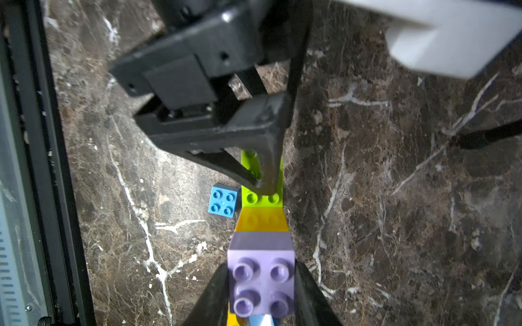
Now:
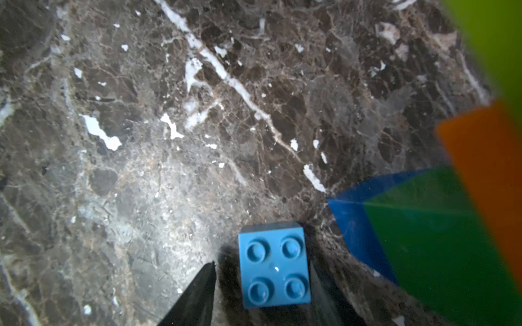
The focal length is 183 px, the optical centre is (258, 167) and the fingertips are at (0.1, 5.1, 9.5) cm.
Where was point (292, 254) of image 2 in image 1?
[229, 200]
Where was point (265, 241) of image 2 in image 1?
[221, 191]
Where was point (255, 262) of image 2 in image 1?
[215, 198]
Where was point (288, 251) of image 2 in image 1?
[228, 198]
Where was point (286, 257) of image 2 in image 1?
[227, 200]
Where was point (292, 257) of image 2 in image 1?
[229, 201]
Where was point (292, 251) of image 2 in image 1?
[229, 199]
